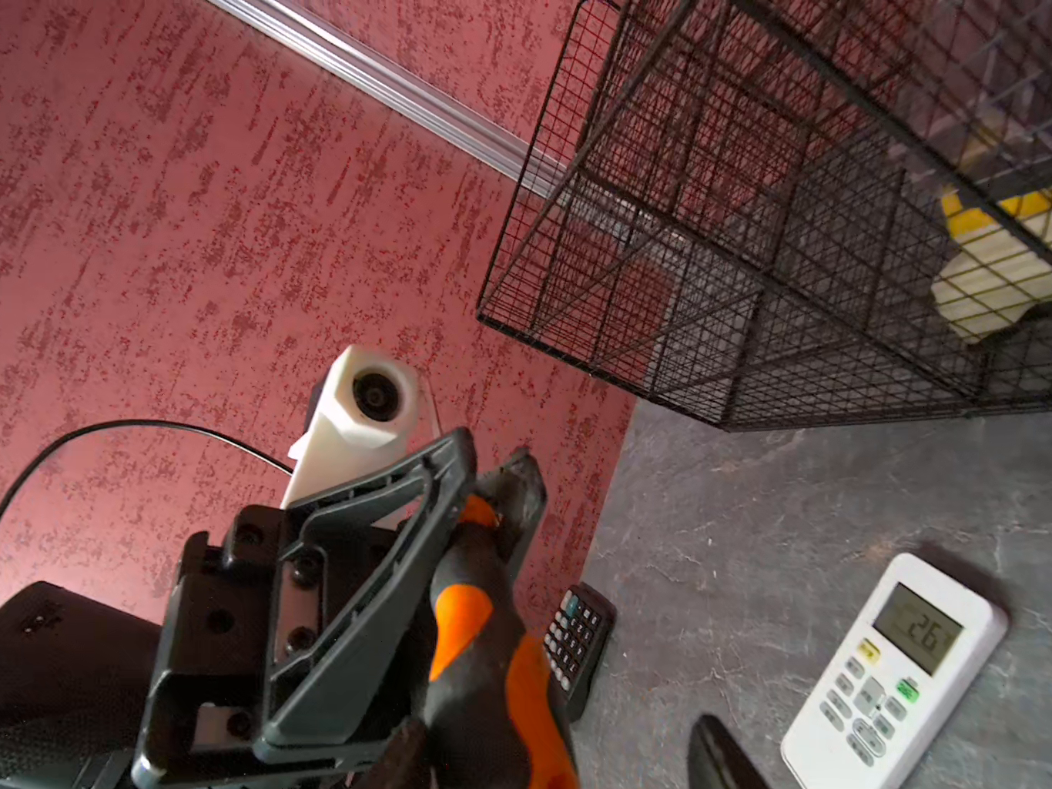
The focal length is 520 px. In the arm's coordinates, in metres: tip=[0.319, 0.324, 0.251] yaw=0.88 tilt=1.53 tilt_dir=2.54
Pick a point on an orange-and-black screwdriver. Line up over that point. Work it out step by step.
Orange-and-black screwdriver: at (494, 700)
Going straight down, the gripper lands at: (548, 745)
Offset right in the image ≈ 0.003 m
Offset up in the image ≈ 0.003 m
Image right, in the arm's axes = (cos(yaw), sin(yaw)) = (cos(0.88), sin(0.88)) = (0.637, 0.771)
Image up, in the arm's axes = (-sin(yaw), cos(yaw)) = (-0.771, 0.637)
Move = offset right × image right + offset up × image up = 0.003 × (0.637, 0.771) + 0.003 × (-0.771, 0.637) = (0.000, 0.004) m
New position = tip + move = (0.319, 0.324) + (0.000, 0.004) = (0.319, 0.328) m
Length of the move = √(0.000² + 0.004²) = 0.004 m
Lined up before the move (within 0.02 m)? 0.004 < 0.02, so yes
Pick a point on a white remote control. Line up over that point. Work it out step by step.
White remote control: at (919, 643)
Going straight down, the gripper lands at: (548, 745)
Offset right in the image ≈ -0.025 m, ignoring height (the point only appears right of the landing spot because of the viewpoint)
Offset up in the image ≈ 0.112 m
Image right, in the arm's axes = (cos(yaw), sin(yaw)) = (cos(0.88), sin(0.88)) = (0.637, 0.771)
Image up, in the arm's axes = (-sin(yaw), cos(yaw)) = (-0.771, 0.637)
Move = offset right × image right + offset up × image up = -0.025 × (0.637, 0.771) + 0.112 × (-0.771, 0.637) = (-0.102, 0.052) m
New position = tip + move = (0.319, 0.324) + (-0.102, 0.052) = (0.217, 0.376) m
Length of the move = √((-0.102)² + 0.052²) = 0.114 m
Lined up before the move (within 0.02 m)? 0.114 ≥ 0.02, so no
